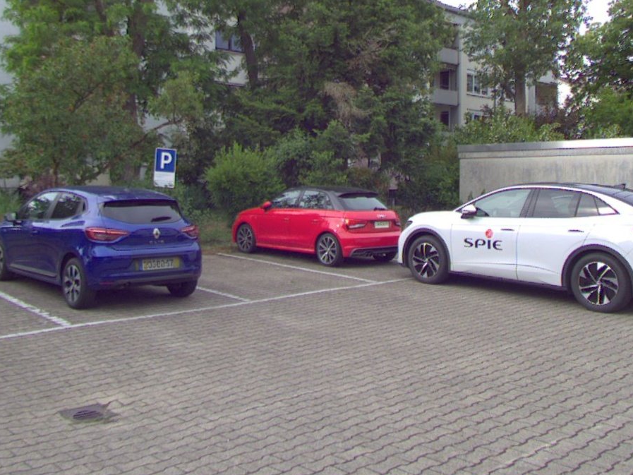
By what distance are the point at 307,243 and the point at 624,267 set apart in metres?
5.92

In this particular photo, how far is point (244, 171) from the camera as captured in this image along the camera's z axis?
54.3ft

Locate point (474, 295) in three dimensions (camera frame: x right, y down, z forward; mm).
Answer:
(2211, 773, 10026)

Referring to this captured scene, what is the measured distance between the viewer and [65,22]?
22250mm

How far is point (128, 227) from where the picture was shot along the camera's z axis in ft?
27.8

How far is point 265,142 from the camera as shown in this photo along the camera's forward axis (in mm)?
18938

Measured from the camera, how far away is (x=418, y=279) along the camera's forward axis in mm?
11291

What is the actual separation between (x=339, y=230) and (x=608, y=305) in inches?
194

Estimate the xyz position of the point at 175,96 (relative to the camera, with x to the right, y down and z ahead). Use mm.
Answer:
(-3093, -2962, 15042)

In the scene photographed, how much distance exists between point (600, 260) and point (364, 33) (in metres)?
11.0

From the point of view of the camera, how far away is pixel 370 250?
1286 centimetres

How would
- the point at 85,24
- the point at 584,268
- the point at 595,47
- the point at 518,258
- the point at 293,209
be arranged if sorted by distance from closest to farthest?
the point at 584,268 < the point at 518,258 < the point at 293,209 < the point at 85,24 < the point at 595,47

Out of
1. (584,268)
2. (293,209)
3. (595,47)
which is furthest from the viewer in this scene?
(595,47)

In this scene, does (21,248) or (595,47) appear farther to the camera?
(595,47)

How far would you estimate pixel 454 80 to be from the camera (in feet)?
158

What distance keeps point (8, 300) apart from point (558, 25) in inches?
1414

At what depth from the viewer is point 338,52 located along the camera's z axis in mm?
18670

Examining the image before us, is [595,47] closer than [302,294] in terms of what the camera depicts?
No

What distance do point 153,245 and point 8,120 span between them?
6.06m

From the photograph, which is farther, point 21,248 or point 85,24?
point 85,24

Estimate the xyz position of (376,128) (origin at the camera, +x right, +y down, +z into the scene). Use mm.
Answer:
(1539, -2717, 17982)

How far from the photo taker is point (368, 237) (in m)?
12.6

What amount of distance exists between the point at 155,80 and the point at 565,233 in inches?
555
